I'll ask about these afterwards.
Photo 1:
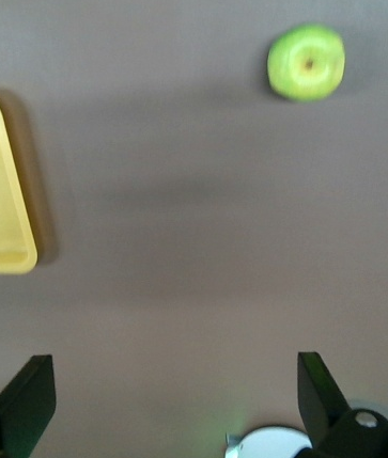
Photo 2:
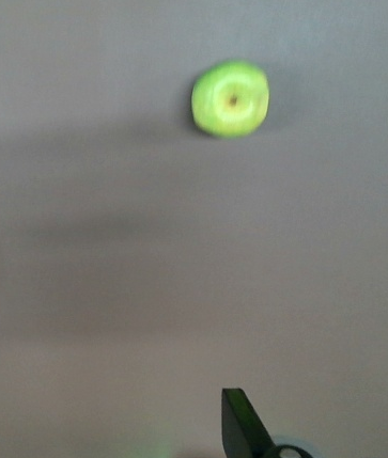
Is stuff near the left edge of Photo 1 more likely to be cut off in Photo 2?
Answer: yes
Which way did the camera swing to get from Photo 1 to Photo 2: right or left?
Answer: right
